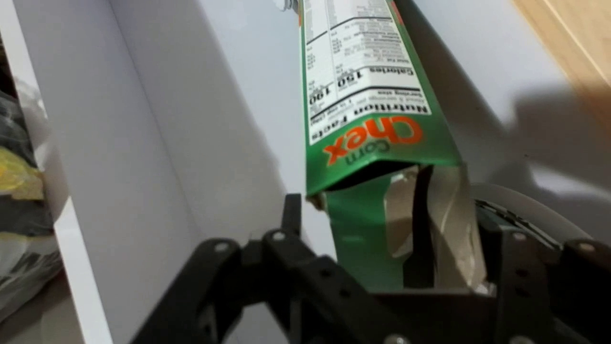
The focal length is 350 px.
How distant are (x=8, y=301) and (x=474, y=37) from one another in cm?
38.4

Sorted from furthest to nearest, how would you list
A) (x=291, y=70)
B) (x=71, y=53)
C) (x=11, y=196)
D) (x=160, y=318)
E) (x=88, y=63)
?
(x=291, y=70) > (x=88, y=63) > (x=71, y=53) > (x=11, y=196) > (x=160, y=318)

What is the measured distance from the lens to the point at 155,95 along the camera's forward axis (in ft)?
1.631

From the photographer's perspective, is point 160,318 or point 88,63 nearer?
point 160,318

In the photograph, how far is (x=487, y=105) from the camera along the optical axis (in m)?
0.258

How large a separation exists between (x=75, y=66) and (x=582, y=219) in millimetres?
416

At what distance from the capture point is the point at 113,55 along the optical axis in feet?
1.464

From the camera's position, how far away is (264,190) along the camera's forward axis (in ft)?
1.493

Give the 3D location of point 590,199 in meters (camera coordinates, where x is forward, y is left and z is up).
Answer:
(0.203, -0.163, -0.016)

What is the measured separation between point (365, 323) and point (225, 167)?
41.2 cm

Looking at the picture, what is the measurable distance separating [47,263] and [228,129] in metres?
0.269

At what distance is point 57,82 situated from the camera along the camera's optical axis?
280 millimetres

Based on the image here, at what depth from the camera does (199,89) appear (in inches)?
19.49

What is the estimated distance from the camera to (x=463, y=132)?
0.304 m

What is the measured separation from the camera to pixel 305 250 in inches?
4.44

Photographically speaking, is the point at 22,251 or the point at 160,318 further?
the point at 22,251

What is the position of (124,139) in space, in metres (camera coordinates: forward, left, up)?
(0.358, 0.188, 0.034)
